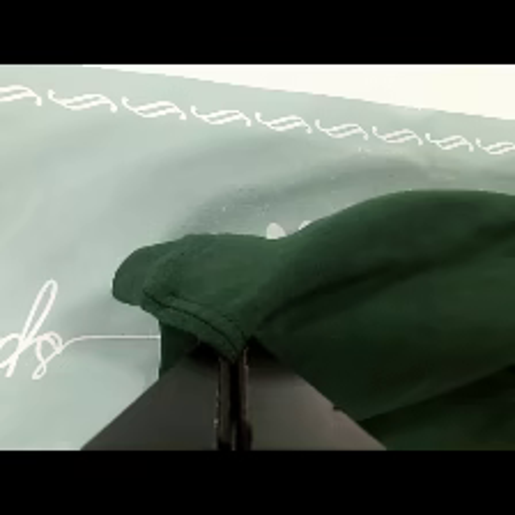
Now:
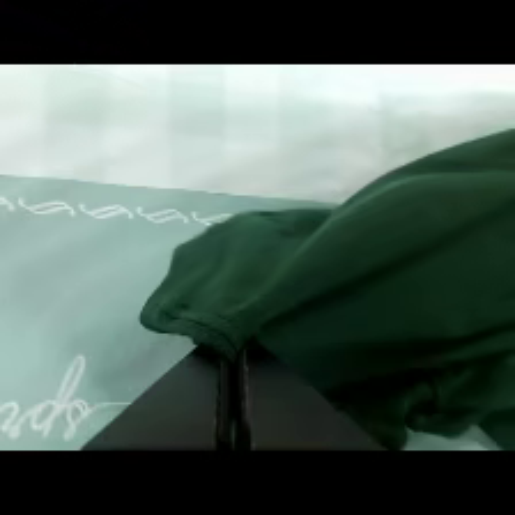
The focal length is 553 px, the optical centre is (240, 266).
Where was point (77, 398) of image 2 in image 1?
[47, 331]
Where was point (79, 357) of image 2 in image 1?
[50, 282]
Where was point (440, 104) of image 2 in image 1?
out of view
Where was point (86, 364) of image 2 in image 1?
[57, 291]
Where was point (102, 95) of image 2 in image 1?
out of view
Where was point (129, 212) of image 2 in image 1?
[112, 103]
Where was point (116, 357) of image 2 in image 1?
[95, 282]
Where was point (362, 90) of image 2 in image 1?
out of view
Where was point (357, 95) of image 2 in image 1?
out of view
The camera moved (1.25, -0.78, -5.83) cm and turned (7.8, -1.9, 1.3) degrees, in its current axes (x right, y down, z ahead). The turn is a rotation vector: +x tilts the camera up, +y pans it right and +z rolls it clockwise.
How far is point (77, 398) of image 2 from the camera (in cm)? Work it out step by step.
Same point in image 1: (47, 331)
Lens distortion: small
Corrected for the turn = (47, 331) rotated by (-7.8, 1.9, -1.3) degrees = (65, 412)
Parallax in y = 412 - 398 = 14 px
Pixels from centre = 412 - 266 = 146 px
Depth = (focal length × move down - pixels from centre × move ahead) / parallax = (553 × (-0.78) - 146 × (-5.83)) / 14 = (-431.34 - (-851.18)) / 14 = 419.84 / 14 = 30.0 cm
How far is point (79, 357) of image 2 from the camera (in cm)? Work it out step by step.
Same point in image 1: (50, 282)
Lens distortion: small
Corrected for the turn = (50, 282) rotated by (-7.8, 1.9, -1.3) degrees = (69, 362)
Parallax in x = 69 - 79 = -10 px
Pixels from centre = 69 - 240 = -171 px
Depth = (focal length × move right - pixels from centre × move ahead) / parallax = (553 × 1.25 - (-171) × (-5.83)) / (-10) = (691.25 - 996.93) / (-10) = -305.68 / (-10) = 30.6 cm
